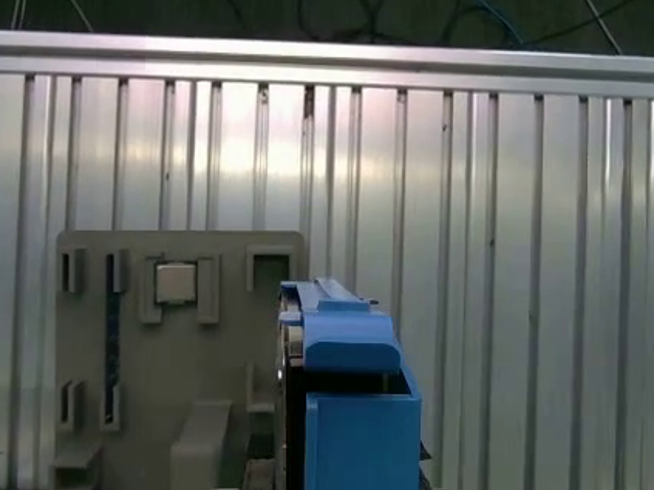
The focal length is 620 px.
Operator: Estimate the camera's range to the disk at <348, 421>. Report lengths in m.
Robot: 0.110 m.
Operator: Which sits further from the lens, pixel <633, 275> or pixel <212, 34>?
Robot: Pixel <212, 34>.
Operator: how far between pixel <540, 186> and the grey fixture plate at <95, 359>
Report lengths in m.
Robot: 0.406 m.
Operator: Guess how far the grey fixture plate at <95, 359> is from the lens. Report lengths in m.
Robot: 0.499 m.
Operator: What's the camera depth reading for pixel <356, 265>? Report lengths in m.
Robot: 0.529 m.
